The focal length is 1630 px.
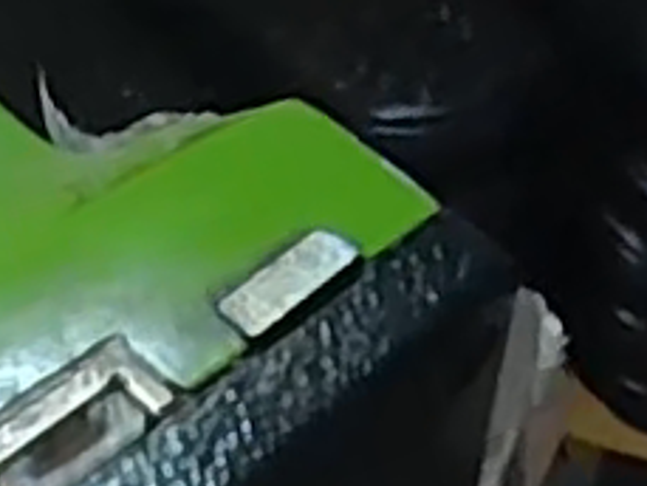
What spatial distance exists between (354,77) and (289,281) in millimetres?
369

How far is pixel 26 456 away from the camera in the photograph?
14.6cm

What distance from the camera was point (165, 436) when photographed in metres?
0.149

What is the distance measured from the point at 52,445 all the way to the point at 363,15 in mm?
428

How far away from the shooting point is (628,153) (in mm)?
539

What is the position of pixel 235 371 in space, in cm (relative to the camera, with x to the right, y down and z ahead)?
(-0.8, 1.2, 15.4)

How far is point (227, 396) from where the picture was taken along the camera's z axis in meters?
0.152

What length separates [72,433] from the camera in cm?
14.8

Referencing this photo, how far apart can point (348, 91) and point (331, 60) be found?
0.80 inches

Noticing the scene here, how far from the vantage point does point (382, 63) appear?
0.530 metres

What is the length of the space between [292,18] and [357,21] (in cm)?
2.3

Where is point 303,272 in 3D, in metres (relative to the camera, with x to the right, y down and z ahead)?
(-0.002, 0.003, 0.160)

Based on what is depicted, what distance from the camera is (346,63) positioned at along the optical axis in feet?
1.734

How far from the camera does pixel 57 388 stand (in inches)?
5.94

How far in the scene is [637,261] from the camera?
1.823 ft

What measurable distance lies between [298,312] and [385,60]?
14.90 inches

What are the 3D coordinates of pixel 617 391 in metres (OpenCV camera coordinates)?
(0.105, 0.053, 0.590)
